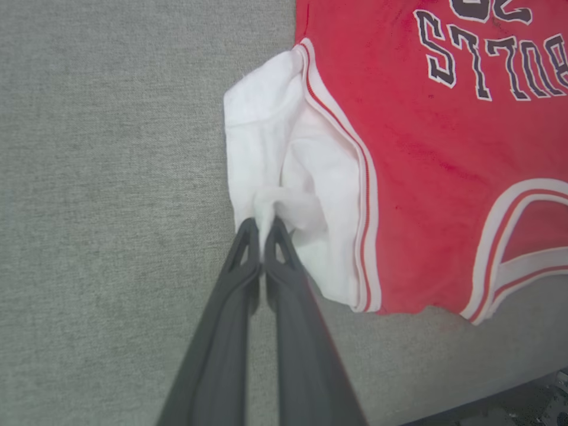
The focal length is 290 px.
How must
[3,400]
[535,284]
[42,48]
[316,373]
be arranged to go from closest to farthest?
[316,373]
[3,400]
[42,48]
[535,284]

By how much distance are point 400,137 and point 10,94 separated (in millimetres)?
232

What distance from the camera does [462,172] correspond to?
0.626ft

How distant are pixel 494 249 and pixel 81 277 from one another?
0.764ft

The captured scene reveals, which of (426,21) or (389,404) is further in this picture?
(426,21)

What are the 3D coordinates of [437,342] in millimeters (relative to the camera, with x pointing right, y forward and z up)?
(92, 175, -77)

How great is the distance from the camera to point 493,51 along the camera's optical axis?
0.734 ft

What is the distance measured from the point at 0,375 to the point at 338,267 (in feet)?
0.561

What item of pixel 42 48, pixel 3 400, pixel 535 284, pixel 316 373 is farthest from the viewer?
pixel 535 284

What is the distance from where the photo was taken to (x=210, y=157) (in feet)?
0.539

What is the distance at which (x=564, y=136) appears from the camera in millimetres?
215

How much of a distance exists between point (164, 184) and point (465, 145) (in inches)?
7.64

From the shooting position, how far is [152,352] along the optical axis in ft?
0.469

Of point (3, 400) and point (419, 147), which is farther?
point (419, 147)

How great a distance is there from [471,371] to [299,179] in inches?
6.33

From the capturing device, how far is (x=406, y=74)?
0.197 metres

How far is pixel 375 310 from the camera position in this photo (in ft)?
0.535

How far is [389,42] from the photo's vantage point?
20.0 cm

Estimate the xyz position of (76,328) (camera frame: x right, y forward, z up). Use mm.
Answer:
(-101, 137, -56)

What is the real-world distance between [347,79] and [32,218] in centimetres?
19.7

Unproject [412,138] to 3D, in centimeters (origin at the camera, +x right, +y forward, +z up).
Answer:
(8.3, 18.8, 4.9)

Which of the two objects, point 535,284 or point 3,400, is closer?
point 3,400

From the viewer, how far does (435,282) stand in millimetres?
170
